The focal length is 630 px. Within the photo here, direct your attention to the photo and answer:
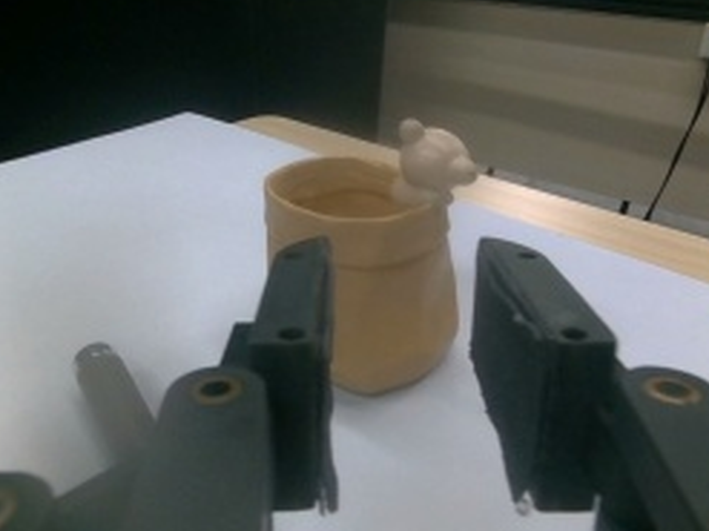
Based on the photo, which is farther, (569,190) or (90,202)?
(569,190)

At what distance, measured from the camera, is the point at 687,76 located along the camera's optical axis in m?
1.271

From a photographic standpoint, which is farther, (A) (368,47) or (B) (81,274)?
(A) (368,47)

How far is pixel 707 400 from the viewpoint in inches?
2.59

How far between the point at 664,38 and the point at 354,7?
2.104 feet

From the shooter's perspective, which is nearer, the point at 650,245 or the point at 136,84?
the point at 650,245

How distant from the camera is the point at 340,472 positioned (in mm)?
225

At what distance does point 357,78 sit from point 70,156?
3.001 feet

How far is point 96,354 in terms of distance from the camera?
24.9 centimetres

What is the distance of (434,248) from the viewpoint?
0.245 meters

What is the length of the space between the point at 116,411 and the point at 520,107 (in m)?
1.474

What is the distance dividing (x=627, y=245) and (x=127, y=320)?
12.52 inches

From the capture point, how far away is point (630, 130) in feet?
4.549

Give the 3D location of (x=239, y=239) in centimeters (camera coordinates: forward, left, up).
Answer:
(38.1, 7.0, 1.6)

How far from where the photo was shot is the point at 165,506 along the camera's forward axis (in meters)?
0.055

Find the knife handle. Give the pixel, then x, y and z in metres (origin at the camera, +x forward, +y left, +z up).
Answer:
(119, 406), at (0.228, 0.086, -0.051)

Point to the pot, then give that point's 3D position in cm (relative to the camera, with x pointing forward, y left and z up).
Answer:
[365,276], at (23.3, -0.4, -0.4)

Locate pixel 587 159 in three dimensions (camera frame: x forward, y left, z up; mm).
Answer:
(1478, -552, 253)

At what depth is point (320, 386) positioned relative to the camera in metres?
0.077
